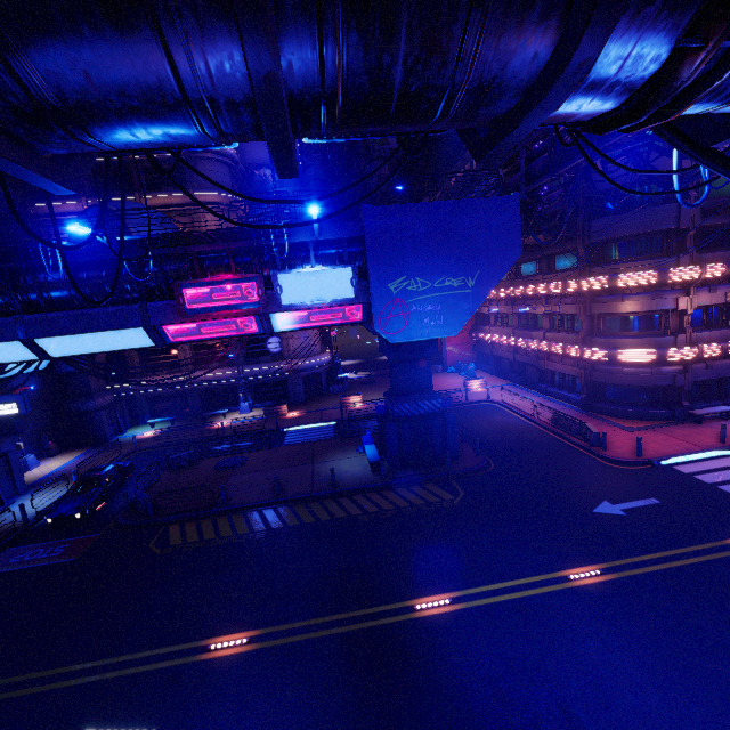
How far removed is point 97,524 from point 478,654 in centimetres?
1877

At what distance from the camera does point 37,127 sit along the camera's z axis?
198 cm

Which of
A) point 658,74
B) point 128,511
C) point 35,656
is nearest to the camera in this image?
point 658,74

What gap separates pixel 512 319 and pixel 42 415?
42.8 metres

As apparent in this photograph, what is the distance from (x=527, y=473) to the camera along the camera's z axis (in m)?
18.8

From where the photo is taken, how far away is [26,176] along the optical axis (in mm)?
2178

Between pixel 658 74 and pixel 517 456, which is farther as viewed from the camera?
pixel 517 456

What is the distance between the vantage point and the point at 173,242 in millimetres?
14727

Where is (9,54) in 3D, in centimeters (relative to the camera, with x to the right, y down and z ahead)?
(-158, -138, 162)

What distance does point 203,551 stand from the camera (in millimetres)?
15344

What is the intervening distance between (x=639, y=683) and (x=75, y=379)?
3943 centimetres

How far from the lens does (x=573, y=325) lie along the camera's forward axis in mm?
27766

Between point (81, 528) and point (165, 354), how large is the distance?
825 inches

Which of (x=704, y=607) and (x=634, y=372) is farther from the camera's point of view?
(x=634, y=372)

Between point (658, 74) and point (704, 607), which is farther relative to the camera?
point (704, 607)

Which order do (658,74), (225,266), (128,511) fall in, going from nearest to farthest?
(658,74) < (225,266) < (128,511)

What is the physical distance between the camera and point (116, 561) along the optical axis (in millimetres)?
15289

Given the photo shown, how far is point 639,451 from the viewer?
18.8 meters

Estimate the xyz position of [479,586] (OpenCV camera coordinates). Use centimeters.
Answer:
(374, 724, 1191)

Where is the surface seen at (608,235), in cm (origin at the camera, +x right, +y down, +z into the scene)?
(1538, -817, 2305)

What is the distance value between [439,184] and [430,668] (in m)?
31.0

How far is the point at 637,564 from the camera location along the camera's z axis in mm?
12148

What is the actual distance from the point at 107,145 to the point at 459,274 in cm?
1609
